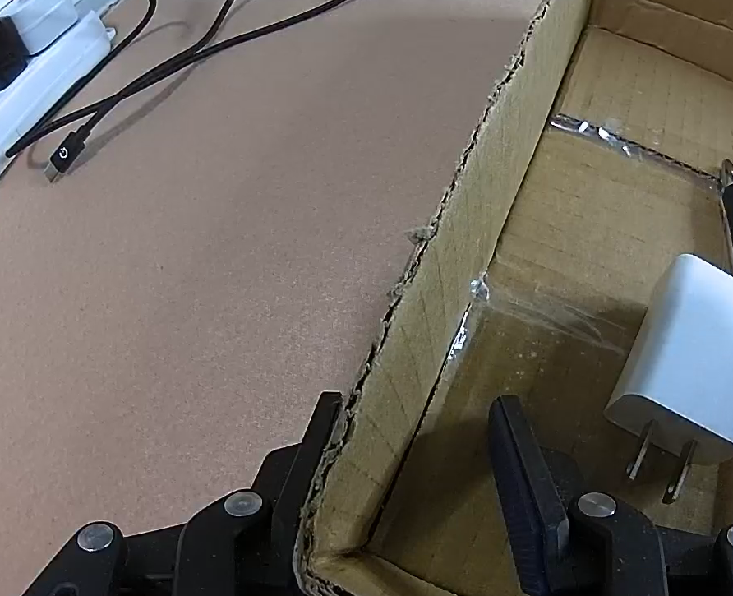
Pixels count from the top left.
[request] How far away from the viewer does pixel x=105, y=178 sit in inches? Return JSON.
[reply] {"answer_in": 7.5}
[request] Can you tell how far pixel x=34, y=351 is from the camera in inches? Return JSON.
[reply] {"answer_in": 6.2}
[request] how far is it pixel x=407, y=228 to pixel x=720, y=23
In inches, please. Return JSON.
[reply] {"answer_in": 7.2}
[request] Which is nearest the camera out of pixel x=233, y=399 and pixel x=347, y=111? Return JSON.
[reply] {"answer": "pixel x=233, y=399"}
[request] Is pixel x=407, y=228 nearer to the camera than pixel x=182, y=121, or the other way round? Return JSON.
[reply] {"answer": "pixel x=407, y=228"}
